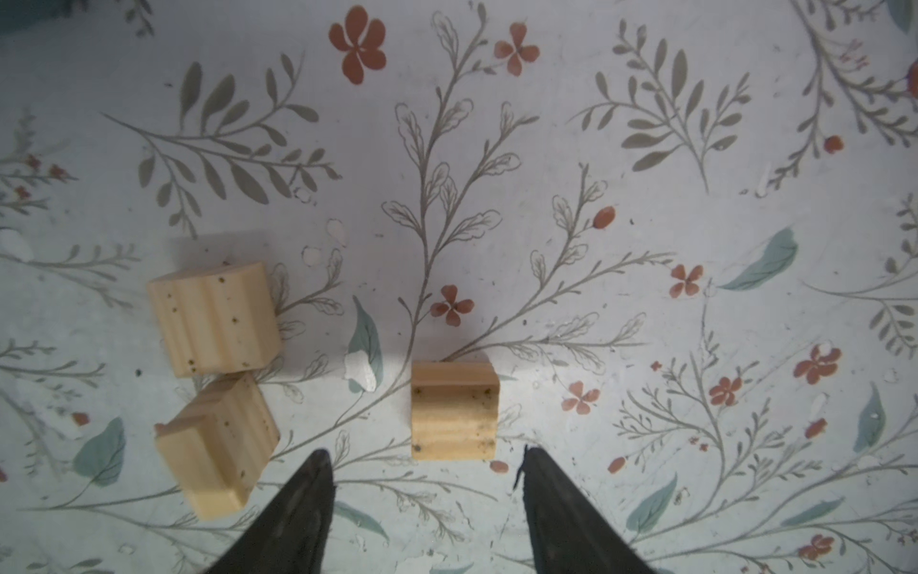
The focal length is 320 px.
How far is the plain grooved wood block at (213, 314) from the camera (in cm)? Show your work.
Physical size ≈ 3.1 cm
Opposite edges: (204, 270), (227, 372)
Size in pixels = sqrt((227 - 204)^2 + (372 - 270)^2) = 105 px
Distance = focal length * physical size / size in pixels = 320 * 3.1 / 105 = 9.4 cm
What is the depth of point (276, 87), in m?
0.095
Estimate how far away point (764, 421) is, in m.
0.132
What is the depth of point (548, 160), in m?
0.102
